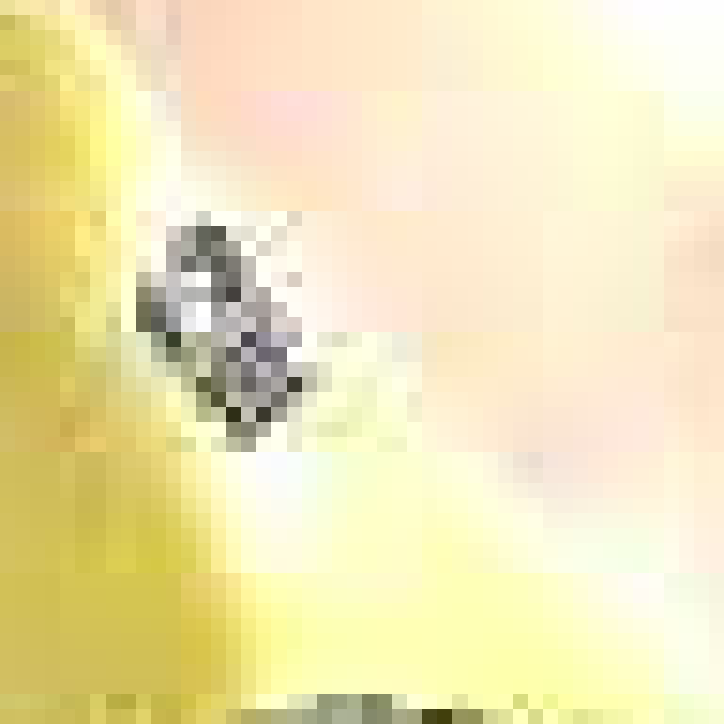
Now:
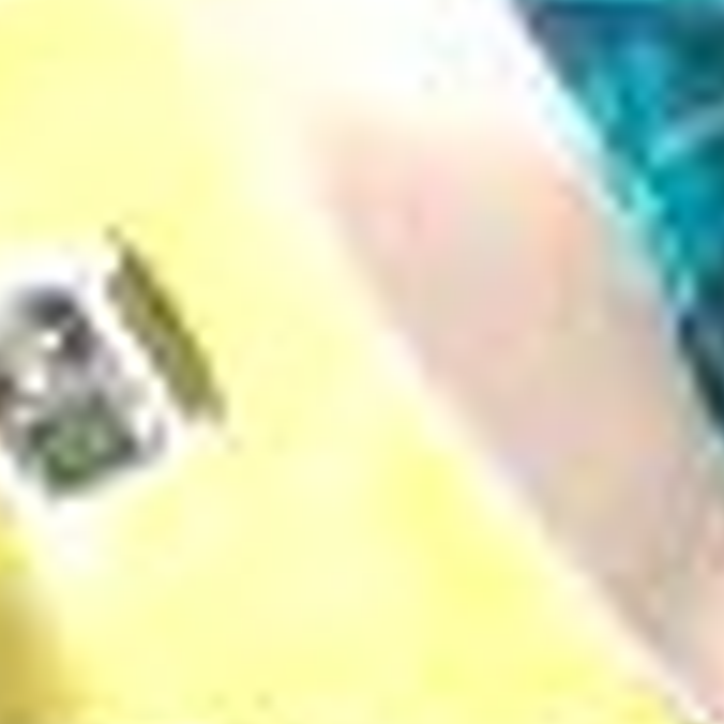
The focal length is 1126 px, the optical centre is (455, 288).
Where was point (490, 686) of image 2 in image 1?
[669, 610]
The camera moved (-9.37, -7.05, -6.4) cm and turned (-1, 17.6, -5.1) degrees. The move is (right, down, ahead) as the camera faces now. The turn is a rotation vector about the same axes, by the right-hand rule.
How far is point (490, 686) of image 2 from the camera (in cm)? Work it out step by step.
In image 1: (669, 610)
Lens distortion: too large to triangulate
Estimated depth ≈ 59.3 cm
